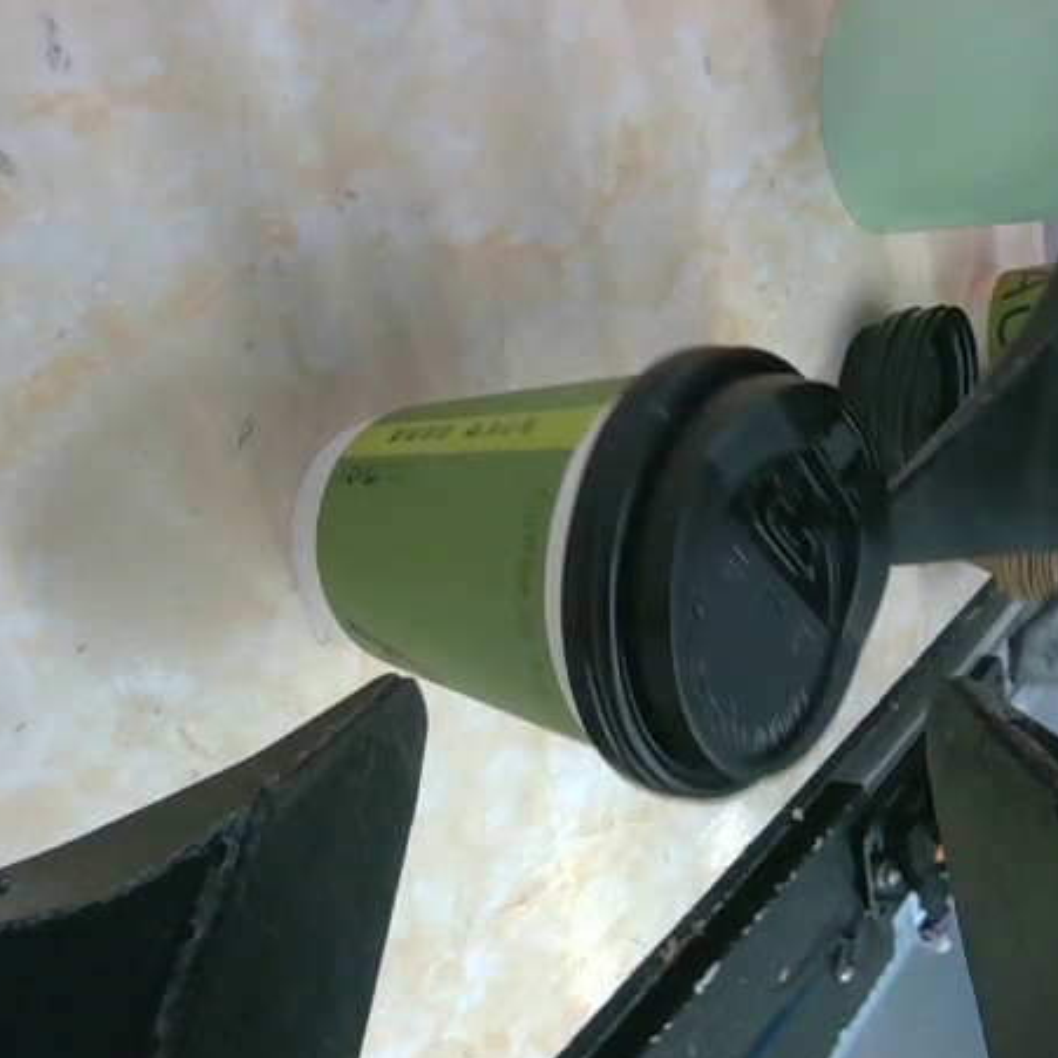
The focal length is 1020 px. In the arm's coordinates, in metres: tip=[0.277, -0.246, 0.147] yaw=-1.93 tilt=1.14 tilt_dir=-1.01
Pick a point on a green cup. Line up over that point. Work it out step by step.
Green cup: pixel (594, 550)
Going straight down, the gripper lands at: (207, 628)
Gap right in the picture ≈ 0.006 m
Gap up in the picture ≈ 0.020 m
Picture right, in the arm's axes = (cos(yaw), sin(yaw)) = (cos(-1.93), sin(-1.93)) = (-0.352, -0.936)
Picture up, in the arm's axes = (-sin(yaw), cos(yaw)) = (0.936, -0.352)
Move = gap right × picture right + gap up × picture up = 0.006 × (-0.352, -0.936) + 0.020 × (0.936, -0.352) = (0.017, -0.013) m
New position = tip + move = (0.277, -0.246) + (0.017, -0.013) = (0.294, -0.259) m
Length of the move = √(0.017² + (-0.013)²) = 0.021 m
Lined up already (within 0.02 m)? 0.021 ≥ 0.02, so no
